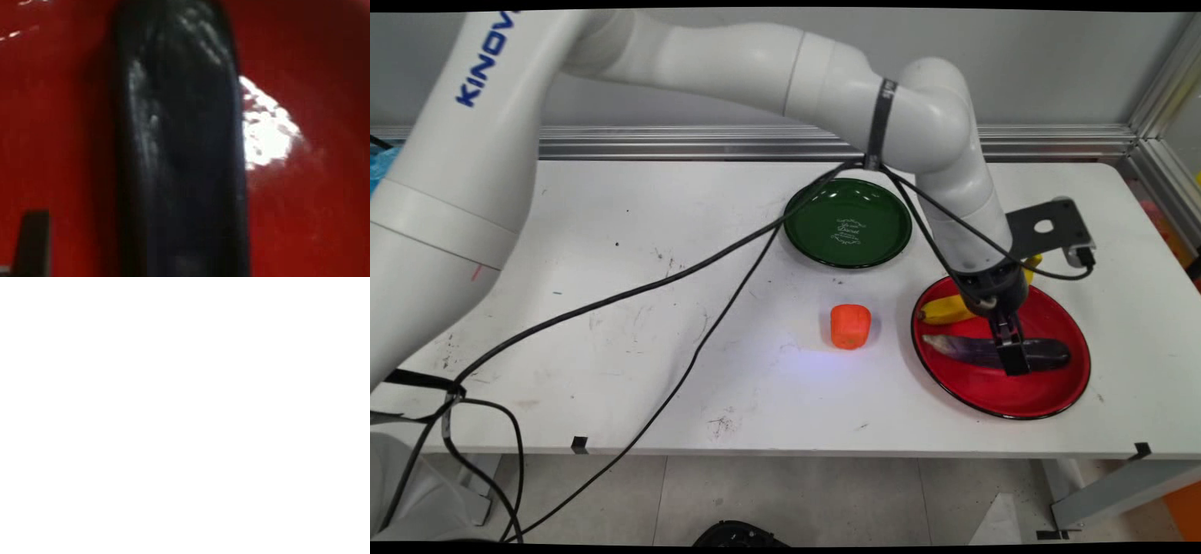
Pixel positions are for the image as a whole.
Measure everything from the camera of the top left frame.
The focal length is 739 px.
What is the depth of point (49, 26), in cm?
26.3
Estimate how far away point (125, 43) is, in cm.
23.8
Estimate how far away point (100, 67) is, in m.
0.262
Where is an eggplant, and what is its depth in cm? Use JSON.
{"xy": [181, 159], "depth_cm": 22.6}
